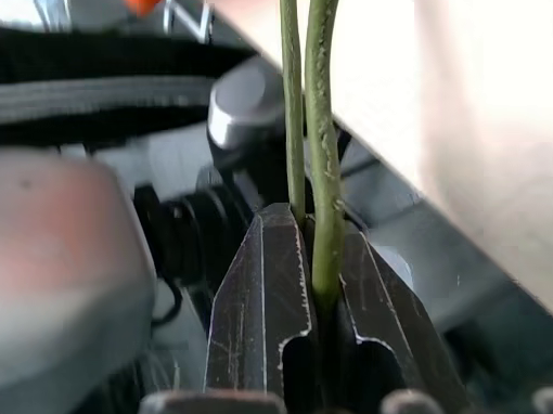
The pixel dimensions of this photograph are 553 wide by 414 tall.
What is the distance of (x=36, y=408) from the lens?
250mm

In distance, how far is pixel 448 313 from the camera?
296 mm

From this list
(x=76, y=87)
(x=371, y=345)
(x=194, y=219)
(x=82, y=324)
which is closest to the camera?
(x=371, y=345)

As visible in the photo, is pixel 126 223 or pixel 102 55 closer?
pixel 126 223

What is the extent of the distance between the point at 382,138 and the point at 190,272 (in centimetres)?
23.4

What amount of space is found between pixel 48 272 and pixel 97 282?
27mm

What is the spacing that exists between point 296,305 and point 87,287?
0.228 m

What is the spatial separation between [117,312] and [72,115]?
0.616m

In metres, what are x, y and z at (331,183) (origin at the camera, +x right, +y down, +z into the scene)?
(0.008, -0.003, 0.064)

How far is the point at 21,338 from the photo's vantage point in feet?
0.760

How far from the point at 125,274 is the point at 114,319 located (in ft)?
0.090

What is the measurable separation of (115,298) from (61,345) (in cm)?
3.8

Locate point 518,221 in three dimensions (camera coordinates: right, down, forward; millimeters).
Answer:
(55, 3, 100)

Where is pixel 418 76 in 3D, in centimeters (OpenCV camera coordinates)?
(3.8, -3.6, 11.7)

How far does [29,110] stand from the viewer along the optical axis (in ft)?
2.407

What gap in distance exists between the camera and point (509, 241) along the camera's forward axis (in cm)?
10.3

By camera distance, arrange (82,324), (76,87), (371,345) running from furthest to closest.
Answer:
1. (76,87)
2. (82,324)
3. (371,345)

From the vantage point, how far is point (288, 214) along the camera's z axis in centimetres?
8.7

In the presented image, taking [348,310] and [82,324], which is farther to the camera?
[82,324]

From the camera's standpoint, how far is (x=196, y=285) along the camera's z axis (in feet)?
1.112

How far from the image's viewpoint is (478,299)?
29.8cm

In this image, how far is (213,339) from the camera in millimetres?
61

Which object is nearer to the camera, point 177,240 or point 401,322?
point 401,322
